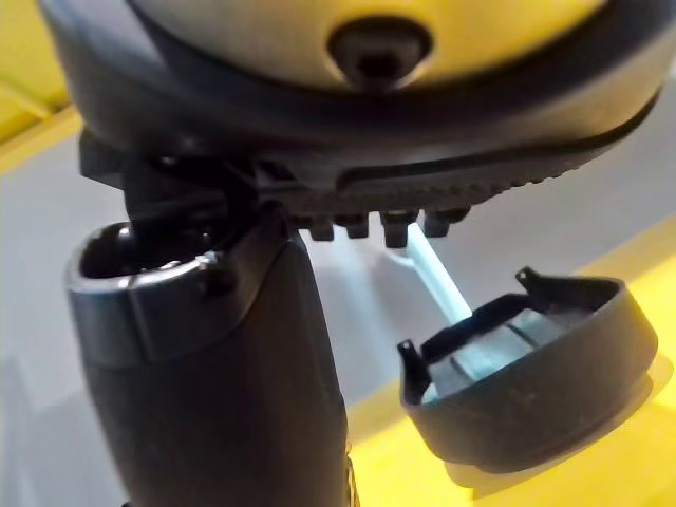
Of the pair the point at (x=571, y=381) and the point at (x=326, y=411), the one farther out is the point at (x=571, y=381).
Relative to the camera, the point at (x=269, y=198) sits at a depth of 2.2 in.
Along the camera's viewing axis, the point at (x=203, y=279) is 1.8 in out.
The real-world distance between the point at (x=326, y=411) and the point at (x=269, y=198) is approximately 1.7 in.
